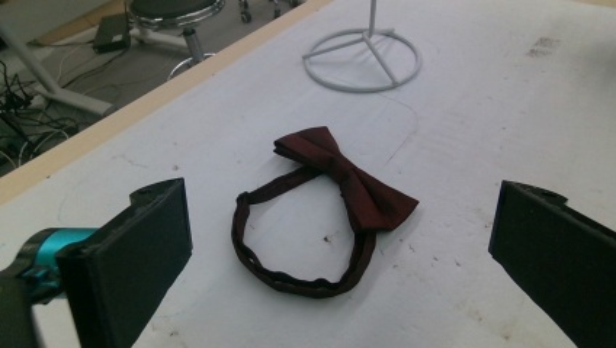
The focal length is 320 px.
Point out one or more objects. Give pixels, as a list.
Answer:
- bow tie [327, 210]

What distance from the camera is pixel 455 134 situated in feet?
0.937

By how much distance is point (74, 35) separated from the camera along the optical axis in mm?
2043

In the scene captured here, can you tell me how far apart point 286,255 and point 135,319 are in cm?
16.3

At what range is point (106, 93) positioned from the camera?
1617 millimetres

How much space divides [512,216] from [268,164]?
0.710 feet

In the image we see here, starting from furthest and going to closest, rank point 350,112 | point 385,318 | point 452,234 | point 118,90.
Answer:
point 118,90 > point 350,112 > point 452,234 > point 385,318

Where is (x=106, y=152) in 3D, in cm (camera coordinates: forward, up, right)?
(31.1, 2.1, -20.0)

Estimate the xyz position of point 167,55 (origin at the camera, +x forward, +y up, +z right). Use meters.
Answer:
(1.810, 0.683, -0.810)

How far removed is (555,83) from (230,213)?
34.5 cm

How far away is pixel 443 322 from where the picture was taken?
0.614ft

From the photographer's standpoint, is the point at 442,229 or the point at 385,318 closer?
the point at 385,318

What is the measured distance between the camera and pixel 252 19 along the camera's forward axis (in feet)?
6.239

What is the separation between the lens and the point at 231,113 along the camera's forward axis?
332 millimetres

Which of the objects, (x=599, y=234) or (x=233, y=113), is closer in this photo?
(x=599, y=234)

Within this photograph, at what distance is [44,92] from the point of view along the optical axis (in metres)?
1.530

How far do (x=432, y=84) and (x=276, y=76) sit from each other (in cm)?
17.4

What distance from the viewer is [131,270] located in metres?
0.063
